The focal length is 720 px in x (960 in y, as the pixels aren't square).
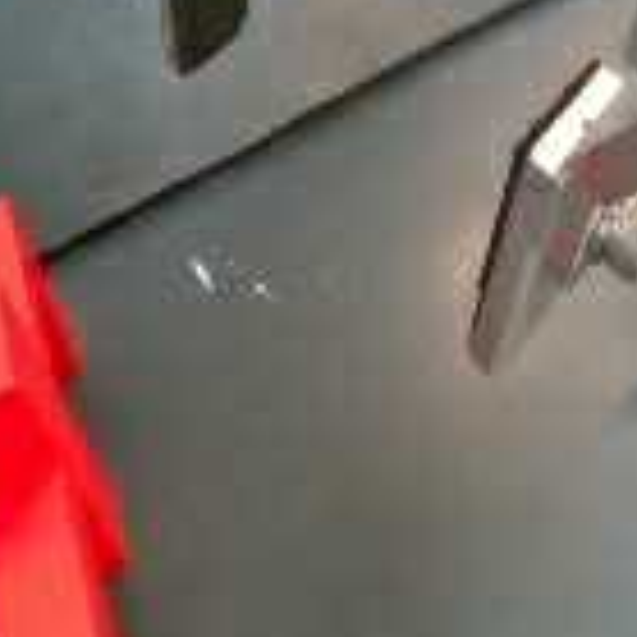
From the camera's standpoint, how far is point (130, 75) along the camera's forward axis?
0.331 meters

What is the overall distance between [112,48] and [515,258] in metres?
0.258

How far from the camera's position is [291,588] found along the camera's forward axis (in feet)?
0.853

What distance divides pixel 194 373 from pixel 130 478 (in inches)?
1.67

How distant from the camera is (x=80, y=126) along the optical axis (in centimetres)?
32.7

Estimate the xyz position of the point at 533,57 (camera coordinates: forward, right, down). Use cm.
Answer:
(36.8, 11.0, -10.0)

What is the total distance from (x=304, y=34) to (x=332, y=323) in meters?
0.115

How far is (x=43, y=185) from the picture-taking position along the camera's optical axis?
326mm

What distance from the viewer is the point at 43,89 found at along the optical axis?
322 millimetres

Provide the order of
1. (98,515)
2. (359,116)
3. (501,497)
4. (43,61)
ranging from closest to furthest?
1. (98,515)
2. (501,497)
3. (43,61)
4. (359,116)

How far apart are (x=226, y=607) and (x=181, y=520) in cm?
3.2

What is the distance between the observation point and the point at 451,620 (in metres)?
0.251

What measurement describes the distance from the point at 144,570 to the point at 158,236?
122 millimetres

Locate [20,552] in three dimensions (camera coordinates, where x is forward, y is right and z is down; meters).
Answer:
(0.202, -0.085, 0.050)

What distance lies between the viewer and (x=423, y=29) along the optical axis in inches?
14.46

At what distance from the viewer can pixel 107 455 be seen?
289 mm

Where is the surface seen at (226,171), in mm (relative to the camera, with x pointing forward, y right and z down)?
(351, -45, -54)

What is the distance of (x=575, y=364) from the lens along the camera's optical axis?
0.291m

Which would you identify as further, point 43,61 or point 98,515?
point 43,61

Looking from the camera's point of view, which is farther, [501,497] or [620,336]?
[620,336]

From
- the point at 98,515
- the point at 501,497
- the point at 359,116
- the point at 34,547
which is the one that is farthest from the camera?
the point at 359,116

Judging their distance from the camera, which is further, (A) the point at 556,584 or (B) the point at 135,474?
(B) the point at 135,474

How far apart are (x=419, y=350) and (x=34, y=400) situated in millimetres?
157
